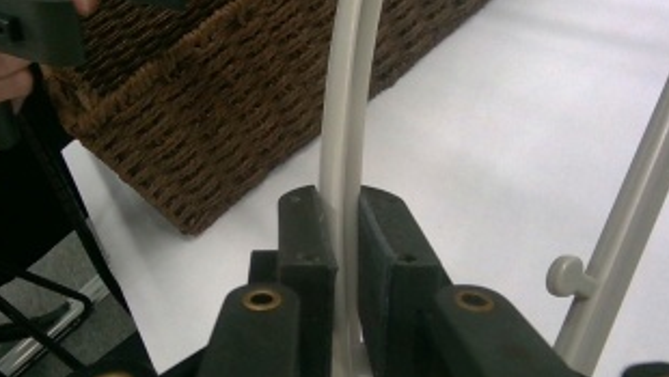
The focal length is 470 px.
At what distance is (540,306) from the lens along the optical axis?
0.743 ft

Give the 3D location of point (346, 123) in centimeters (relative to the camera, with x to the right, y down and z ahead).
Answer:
(0.2, -1.1, 8.4)

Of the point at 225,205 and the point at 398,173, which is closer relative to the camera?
the point at 398,173

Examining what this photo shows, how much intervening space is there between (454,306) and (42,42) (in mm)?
157

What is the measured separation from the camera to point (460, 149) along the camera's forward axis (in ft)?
0.977

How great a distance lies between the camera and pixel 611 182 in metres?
0.251

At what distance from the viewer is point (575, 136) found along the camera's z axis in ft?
0.900

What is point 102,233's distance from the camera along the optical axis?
1.239 ft

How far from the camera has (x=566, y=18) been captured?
33.1 cm

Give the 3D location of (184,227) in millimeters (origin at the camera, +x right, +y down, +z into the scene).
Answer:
(-107, 28, 326)

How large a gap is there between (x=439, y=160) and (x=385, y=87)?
84 millimetres

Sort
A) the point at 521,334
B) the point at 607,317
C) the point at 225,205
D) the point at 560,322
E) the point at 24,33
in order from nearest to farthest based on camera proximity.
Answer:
the point at 521,334 → the point at 607,317 → the point at 24,33 → the point at 560,322 → the point at 225,205

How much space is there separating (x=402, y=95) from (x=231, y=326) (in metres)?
0.301

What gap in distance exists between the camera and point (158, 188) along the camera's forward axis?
30.2 cm

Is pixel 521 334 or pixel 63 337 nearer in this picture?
pixel 521 334

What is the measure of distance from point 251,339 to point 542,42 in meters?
0.325

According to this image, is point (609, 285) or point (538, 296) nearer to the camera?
point (609, 285)

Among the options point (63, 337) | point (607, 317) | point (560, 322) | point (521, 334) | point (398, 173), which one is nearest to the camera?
point (521, 334)

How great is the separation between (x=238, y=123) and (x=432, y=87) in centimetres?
13.8

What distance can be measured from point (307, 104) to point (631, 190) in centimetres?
25.1

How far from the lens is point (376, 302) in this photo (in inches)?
3.15

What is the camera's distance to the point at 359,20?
0.283ft

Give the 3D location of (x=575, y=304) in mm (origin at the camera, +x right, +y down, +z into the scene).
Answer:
(46, 23, 94)
